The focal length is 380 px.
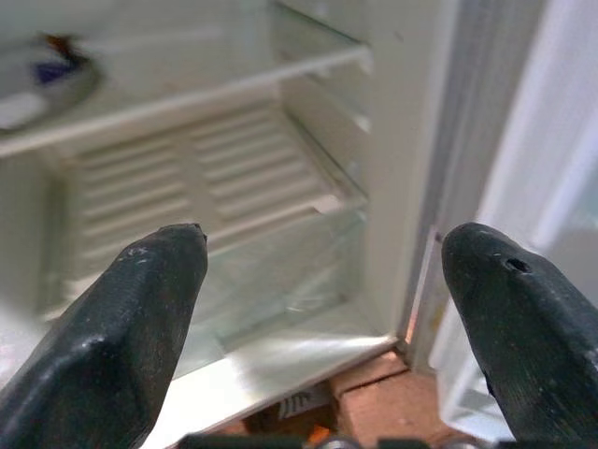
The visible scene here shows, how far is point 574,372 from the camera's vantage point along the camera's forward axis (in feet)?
0.191

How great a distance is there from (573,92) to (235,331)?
497mm

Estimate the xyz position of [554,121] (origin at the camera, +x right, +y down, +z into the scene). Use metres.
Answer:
(0.130, -0.053, 0.192)

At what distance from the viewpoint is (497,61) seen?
0.240 m

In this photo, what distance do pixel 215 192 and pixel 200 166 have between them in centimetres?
5.9

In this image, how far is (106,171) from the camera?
0.518m

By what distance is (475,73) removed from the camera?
26.1 centimetres

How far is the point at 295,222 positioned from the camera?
0.455 m

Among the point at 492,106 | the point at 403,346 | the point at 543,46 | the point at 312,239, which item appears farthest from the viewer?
the point at 403,346

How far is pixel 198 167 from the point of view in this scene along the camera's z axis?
509 mm

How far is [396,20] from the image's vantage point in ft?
1.033

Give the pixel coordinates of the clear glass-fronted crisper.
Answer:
[280,270]

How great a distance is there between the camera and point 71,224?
45.6cm

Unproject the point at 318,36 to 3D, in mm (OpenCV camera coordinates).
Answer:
(20, -212, 429)

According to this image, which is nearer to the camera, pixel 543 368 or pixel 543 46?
pixel 543 368

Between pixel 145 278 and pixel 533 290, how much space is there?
0.228 feet

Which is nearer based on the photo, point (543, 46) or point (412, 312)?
point (543, 46)

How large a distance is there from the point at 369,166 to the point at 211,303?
0.265 meters
